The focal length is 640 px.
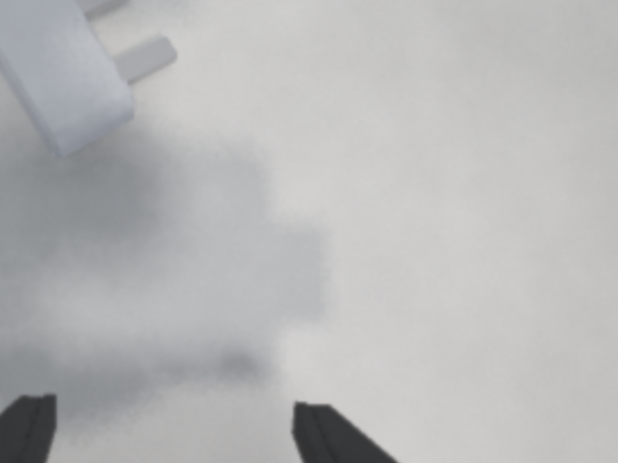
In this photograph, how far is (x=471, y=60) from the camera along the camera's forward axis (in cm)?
20.9

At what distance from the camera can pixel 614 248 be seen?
21.0 cm

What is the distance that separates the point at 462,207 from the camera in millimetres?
197

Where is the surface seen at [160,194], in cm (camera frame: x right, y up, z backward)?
(-4.0, 1.0, -16.7)

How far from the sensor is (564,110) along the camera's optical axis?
21.6 cm

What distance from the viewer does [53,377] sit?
14.8 centimetres

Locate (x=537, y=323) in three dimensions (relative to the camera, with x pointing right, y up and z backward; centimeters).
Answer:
(6.1, -2.6, -19.6)

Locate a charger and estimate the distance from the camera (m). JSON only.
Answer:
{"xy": [64, 57], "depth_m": 0.150}

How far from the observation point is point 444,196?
195mm

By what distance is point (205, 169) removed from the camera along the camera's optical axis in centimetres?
17.3

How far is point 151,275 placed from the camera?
16.2cm
